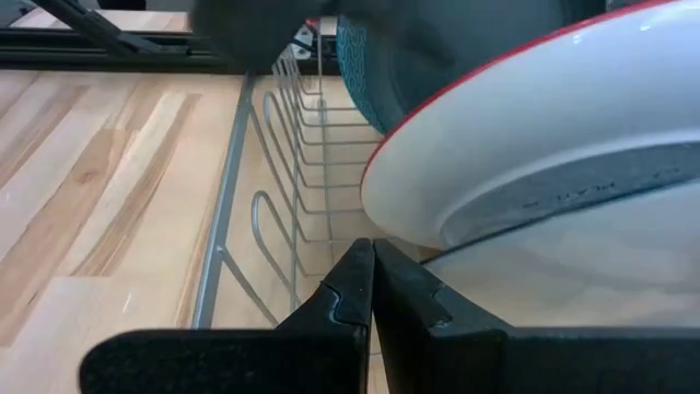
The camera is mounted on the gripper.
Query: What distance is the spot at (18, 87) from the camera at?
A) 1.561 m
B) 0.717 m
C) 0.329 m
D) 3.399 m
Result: C) 0.329 m
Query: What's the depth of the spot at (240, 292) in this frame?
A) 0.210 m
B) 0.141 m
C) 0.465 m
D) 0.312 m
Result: A) 0.210 m
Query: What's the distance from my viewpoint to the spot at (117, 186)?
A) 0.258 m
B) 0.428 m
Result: A) 0.258 m
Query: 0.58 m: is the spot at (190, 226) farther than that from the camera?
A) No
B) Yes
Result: A) No
